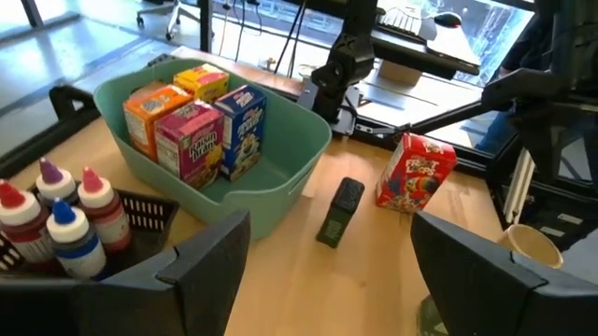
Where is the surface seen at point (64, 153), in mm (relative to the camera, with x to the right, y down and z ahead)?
(-344, -25, 433)

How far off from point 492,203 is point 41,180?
0.663m

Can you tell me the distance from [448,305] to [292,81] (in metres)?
0.704

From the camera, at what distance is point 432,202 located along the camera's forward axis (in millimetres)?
526

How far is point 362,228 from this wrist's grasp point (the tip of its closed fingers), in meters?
0.355

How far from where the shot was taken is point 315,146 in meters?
0.425

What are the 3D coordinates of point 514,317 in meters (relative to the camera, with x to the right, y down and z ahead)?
(0.043, 0.030, 0.061)

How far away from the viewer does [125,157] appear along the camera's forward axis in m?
0.399

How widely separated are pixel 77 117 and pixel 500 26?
3083 millimetres

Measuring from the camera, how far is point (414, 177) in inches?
17.34

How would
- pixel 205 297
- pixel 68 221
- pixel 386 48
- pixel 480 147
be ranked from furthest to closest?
pixel 386 48, pixel 480 147, pixel 68 221, pixel 205 297

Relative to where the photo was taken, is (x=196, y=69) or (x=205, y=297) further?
(x=196, y=69)

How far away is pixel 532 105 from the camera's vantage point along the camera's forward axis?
0.979 ft

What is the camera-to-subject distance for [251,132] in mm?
433

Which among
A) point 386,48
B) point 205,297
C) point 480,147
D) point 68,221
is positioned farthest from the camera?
point 386,48

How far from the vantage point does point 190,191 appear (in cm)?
34.6

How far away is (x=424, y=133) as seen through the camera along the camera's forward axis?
1.861 feet

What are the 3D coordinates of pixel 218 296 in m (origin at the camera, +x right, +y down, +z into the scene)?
(-0.022, 0.033, 0.078)

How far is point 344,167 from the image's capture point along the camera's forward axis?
0.544 meters

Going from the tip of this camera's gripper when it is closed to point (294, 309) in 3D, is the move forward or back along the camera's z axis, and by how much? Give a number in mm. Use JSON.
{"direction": "forward", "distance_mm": 232}

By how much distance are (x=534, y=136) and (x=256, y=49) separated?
2.522m

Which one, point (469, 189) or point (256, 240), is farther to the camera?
point (469, 189)

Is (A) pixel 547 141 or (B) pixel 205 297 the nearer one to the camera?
(B) pixel 205 297

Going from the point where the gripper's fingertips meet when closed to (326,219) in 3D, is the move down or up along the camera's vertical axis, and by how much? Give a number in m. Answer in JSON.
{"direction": "down", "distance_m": 0.043}

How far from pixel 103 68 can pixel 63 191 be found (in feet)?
7.222

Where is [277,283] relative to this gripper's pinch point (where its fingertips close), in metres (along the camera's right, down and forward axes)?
(-0.040, 0.115, 0.251)

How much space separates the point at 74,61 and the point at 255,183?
229.0 centimetres
